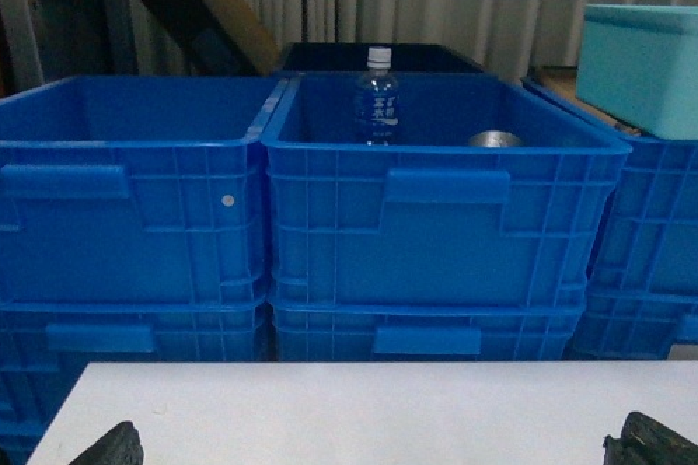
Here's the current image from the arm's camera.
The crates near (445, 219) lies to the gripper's right.
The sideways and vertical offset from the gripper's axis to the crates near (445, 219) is 0.095 meters to the right and 0.112 meters down.
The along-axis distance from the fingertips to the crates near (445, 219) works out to 0.402 meters.
